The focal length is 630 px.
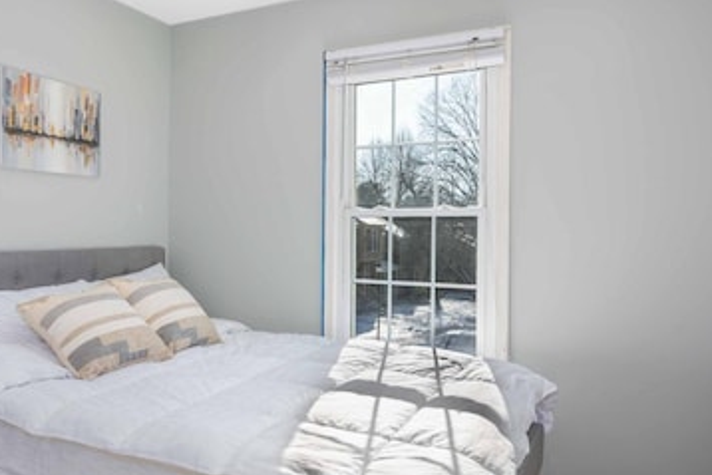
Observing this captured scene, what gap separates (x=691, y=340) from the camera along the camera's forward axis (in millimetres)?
2897

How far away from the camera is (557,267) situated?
3.10 meters

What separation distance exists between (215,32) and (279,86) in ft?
1.93

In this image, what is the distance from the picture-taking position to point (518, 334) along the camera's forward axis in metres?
3.17

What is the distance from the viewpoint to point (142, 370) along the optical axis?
8.09 ft

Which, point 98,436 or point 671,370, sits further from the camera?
point 671,370

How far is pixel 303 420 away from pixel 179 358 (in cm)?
97

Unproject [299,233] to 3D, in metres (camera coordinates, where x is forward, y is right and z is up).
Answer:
(3.61, -0.34, 0.02)

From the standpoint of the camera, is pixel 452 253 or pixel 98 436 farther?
pixel 452 253

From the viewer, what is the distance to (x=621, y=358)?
9.84 ft

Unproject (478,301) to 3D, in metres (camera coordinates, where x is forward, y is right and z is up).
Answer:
(3.26, 0.59, -0.32)

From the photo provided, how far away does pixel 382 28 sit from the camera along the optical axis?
3411 millimetres

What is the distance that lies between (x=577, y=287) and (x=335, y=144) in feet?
4.70

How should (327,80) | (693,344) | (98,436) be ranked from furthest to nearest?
(327,80) > (693,344) > (98,436)

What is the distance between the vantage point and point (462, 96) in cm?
329

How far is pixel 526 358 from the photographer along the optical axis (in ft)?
10.4

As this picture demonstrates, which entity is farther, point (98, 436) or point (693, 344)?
point (693, 344)

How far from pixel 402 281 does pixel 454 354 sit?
840 mm

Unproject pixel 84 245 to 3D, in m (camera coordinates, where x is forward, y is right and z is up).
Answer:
(3.29, -1.49, -0.04)

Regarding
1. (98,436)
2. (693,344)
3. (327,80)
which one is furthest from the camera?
(327,80)

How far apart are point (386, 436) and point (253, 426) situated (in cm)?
40

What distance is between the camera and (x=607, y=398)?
119 inches

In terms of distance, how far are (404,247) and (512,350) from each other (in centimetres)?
74
